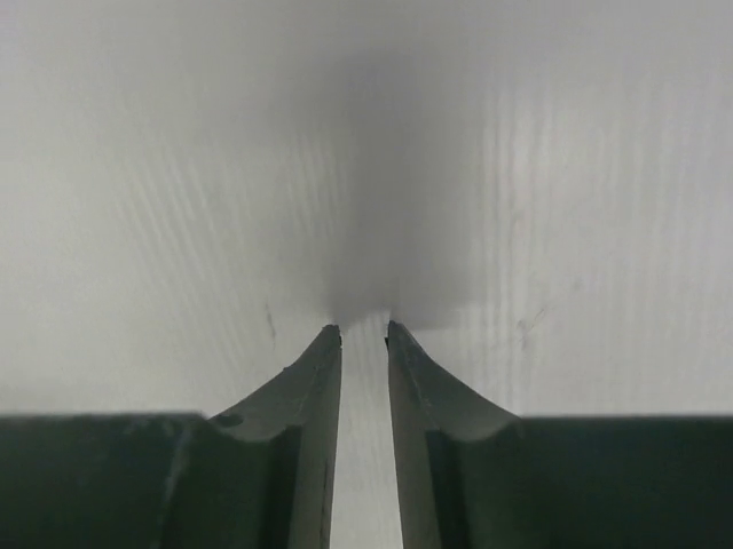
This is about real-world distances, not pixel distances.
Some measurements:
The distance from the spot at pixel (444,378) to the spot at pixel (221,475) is 62 mm.
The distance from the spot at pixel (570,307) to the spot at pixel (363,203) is 76 mm.
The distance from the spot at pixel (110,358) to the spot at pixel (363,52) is 149 mm.
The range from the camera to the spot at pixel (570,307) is 146 mm.
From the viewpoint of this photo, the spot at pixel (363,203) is 138 mm away.
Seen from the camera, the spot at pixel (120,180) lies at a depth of 143 mm.
